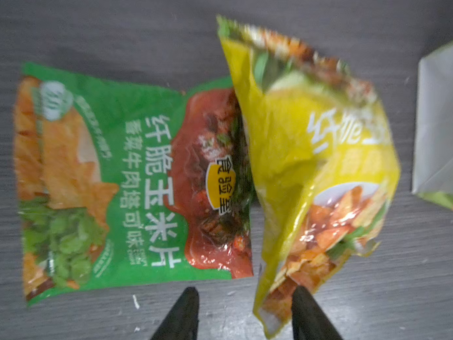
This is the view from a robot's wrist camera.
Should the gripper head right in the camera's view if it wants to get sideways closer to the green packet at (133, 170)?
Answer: No.
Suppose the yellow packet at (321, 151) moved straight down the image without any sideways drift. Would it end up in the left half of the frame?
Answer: No.
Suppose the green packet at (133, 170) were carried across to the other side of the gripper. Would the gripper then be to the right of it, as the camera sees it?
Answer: No.
